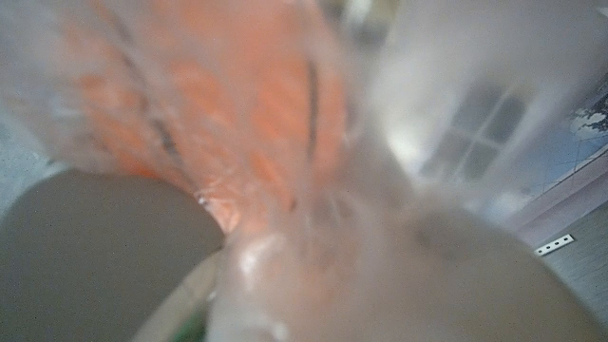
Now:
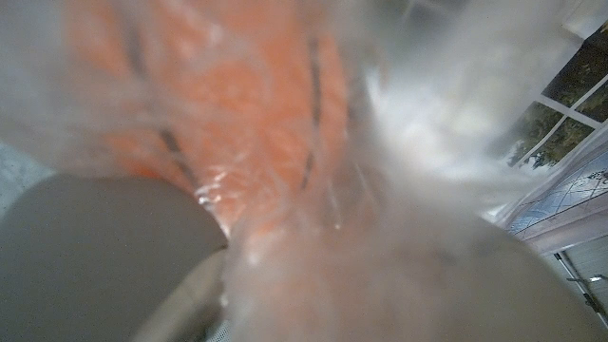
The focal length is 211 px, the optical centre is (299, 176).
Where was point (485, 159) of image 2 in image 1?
[421, 179]
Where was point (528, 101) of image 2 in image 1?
[442, 128]
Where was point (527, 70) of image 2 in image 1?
[435, 104]
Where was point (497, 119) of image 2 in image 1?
[421, 144]
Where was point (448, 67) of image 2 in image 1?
[374, 103]
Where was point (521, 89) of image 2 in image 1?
[434, 119]
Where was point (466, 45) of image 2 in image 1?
[384, 85]
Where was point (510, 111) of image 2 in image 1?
[430, 137]
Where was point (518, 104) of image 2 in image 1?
[434, 131]
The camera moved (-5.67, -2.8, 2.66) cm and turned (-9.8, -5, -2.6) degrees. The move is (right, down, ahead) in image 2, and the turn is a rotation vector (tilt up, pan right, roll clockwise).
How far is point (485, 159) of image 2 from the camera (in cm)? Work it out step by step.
Same point in image 1: (421, 179)
Lens distortion: small
Without the rotation = (421, 179) rotated by (9.8, 5, 2.6) degrees = (449, 148)
Shift in x = 449 - 485 = -36 px
Pixels from centre = 449 - 299 = 150 px
Depth = (focal length × move right - pixels from centre × move ahead) / shift = (211 × (-5.67) - 150 × 2.66) / (-36) = (-1196.37 - 399) / (-36) = -1595.37 / (-36) = 44.3 cm
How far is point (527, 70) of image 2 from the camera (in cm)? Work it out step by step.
Same point in image 1: (435, 104)
Lens distortion: small, but non-square pixels can throw off triangulation
Depth ≈ 34.0 cm
